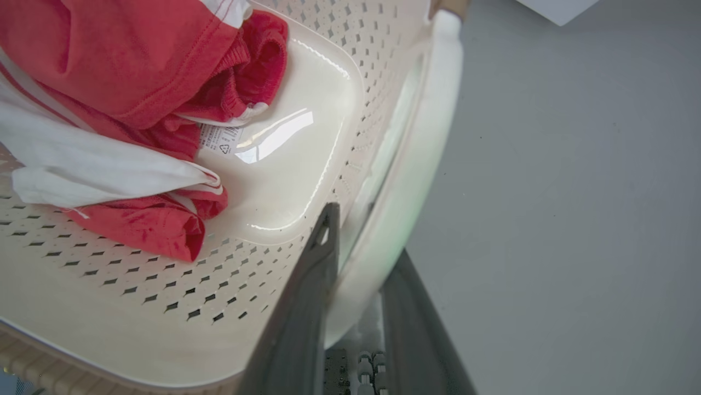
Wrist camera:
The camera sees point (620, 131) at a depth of 0.418 m.
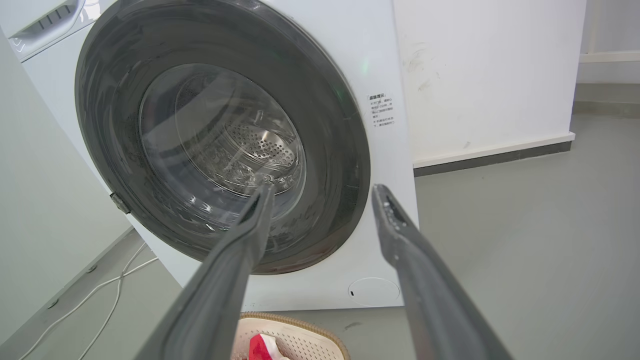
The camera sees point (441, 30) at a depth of 0.770 m.
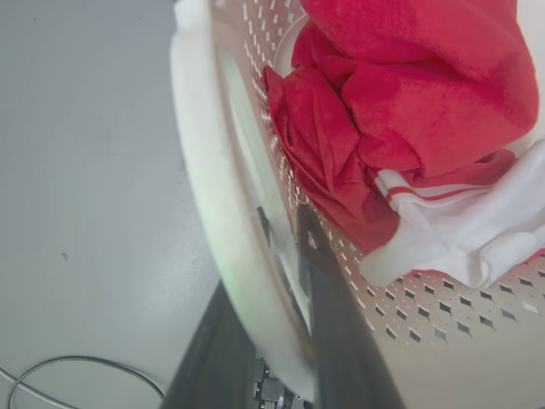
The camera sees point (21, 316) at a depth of 0.512 m.
